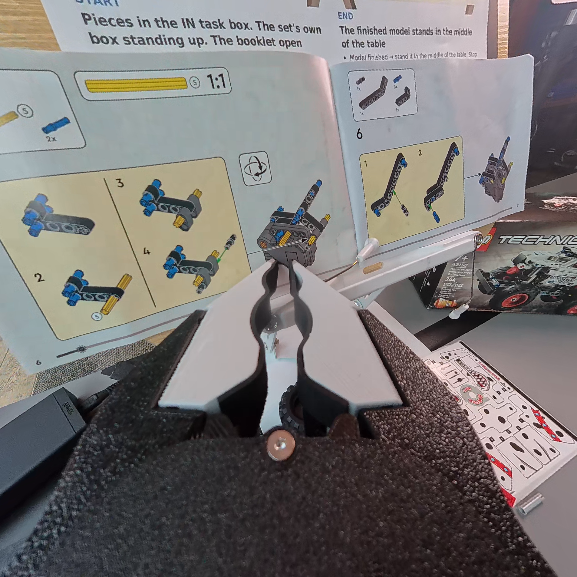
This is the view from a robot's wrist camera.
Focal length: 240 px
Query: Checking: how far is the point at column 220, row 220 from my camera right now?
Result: Around 13.2 cm.
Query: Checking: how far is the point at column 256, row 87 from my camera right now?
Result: Around 12.7 cm.
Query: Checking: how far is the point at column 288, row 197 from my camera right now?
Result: Around 14.4 cm.
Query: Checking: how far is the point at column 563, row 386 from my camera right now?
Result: Around 27.3 cm.
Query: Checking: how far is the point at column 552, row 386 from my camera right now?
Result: Around 27.4 cm.
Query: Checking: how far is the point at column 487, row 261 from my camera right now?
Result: Around 30.5 cm.
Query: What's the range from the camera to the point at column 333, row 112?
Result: 14.7 cm from the camera.
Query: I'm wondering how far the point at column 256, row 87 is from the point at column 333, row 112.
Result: They're about 4.8 cm apart.
